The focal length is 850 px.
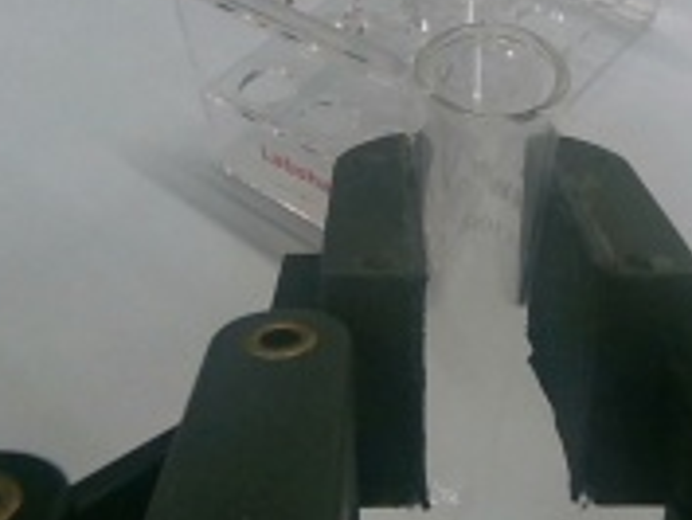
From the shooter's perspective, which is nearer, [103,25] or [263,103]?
[263,103]

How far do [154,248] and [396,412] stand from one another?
0.630ft

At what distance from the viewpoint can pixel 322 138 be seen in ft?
0.760

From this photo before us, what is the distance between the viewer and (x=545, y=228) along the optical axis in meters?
0.087

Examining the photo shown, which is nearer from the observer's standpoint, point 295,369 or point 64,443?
point 295,369

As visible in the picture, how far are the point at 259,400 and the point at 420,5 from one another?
0.545 ft

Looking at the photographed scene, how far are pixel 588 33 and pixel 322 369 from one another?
26.5 centimetres

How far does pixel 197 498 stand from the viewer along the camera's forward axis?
0.057 metres

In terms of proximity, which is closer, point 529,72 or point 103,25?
point 529,72

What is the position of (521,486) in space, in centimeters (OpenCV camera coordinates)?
(4.2, 5.4, 20.2)

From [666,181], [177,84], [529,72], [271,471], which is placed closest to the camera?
[271,471]

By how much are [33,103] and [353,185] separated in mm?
250

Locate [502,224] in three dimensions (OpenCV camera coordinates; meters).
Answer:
(0.016, -0.004, 0.086)

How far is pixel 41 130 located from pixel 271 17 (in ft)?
0.408

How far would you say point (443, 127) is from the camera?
0.263 feet

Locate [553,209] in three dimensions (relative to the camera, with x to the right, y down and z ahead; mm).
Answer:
(22, -5, 87)

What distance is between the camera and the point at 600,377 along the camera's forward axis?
0.252ft

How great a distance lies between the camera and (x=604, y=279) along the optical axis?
74mm

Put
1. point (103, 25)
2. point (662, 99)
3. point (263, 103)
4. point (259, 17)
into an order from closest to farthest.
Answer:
1. point (259, 17)
2. point (263, 103)
3. point (662, 99)
4. point (103, 25)

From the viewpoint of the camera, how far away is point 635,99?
0.942ft

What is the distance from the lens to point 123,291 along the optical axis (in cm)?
25.1

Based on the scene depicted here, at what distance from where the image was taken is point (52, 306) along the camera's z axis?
0.818ft

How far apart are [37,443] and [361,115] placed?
0.115 m
